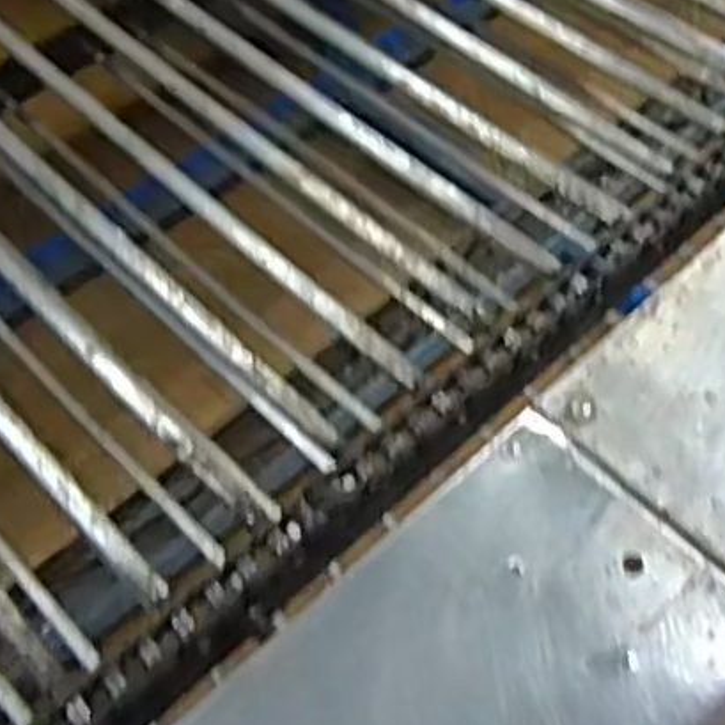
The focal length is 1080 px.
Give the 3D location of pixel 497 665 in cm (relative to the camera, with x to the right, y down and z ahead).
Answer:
(6.0, 13.3, 48.4)

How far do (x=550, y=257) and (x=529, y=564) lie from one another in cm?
20.5

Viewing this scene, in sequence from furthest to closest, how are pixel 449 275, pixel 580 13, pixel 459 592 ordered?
pixel 580 13 → pixel 449 275 → pixel 459 592

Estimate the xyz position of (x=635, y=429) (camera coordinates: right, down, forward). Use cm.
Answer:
(14.1, 3.5, 54.9)

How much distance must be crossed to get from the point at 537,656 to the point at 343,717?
89mm

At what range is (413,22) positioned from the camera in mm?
784

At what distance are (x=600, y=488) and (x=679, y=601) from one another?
0.220 feet

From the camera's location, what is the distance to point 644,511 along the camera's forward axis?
20.57 inches

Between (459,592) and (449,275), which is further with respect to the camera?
(449,275)

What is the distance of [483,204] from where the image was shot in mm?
670

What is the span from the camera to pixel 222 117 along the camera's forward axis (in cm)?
74.5

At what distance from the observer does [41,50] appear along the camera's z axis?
2.596 feet

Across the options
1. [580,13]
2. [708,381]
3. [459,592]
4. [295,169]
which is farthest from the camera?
[580,13]

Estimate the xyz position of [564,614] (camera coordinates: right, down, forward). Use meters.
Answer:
(0.093, 0.114, 0.495)

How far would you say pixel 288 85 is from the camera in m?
0.751

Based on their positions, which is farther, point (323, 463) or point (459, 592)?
point (323, 463)

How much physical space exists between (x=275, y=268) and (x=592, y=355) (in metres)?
0.201

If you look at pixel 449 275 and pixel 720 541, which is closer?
pixel 720 541

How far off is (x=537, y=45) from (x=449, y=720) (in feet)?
1.593

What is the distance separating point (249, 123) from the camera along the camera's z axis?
2.423ft

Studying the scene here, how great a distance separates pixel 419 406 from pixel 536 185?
18.1 centimetres

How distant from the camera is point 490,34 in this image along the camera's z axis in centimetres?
76.9

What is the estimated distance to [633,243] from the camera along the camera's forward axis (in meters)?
0.640
